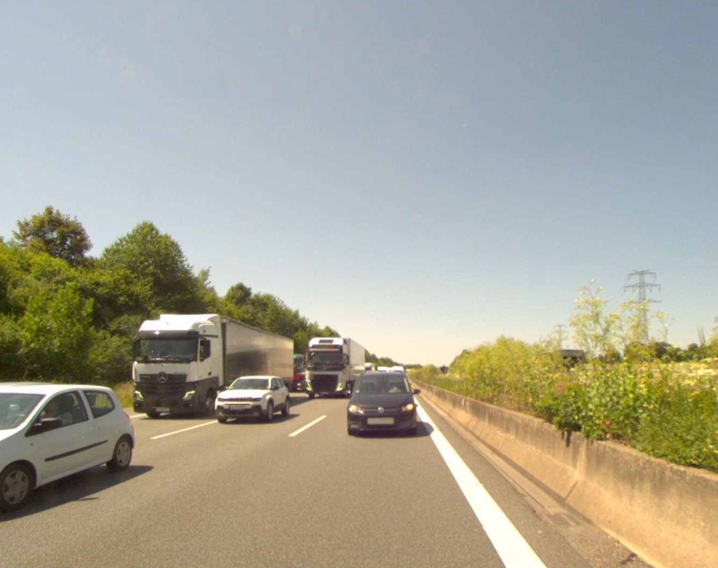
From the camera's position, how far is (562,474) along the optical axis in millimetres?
5620

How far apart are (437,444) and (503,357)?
2548 mm

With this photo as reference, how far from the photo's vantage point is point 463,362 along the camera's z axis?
1660 centimetres

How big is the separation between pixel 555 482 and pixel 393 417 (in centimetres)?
587

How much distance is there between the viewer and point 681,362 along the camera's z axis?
5.05 m

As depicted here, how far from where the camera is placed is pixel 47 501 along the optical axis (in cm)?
652

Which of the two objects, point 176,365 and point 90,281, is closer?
point 176,365

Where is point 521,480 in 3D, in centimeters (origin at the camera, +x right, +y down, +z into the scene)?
(248, 296, 691)

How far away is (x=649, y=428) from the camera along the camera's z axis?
4.40 m

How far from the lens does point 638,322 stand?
5.35 meters

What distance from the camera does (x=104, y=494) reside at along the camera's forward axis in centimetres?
681

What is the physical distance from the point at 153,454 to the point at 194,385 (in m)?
7.09

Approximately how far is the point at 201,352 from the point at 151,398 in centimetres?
237

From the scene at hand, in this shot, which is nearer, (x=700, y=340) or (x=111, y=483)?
(x=700, y=340)

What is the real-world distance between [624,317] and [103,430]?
755 cm

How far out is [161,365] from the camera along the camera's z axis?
57.7ft

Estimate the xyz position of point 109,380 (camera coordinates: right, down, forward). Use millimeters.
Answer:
(-14822, 5856, 29435)

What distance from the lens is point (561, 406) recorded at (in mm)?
5876

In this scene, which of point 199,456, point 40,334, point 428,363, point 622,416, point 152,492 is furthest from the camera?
point 428,363

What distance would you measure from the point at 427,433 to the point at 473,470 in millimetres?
5075

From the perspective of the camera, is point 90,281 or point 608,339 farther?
point 90,281

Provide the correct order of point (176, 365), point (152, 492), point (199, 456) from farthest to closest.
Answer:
point (176, 365)
point (199, 456)
point (152, 492)

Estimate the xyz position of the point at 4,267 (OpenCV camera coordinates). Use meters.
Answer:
(-21.48, -0.71, 31.73)
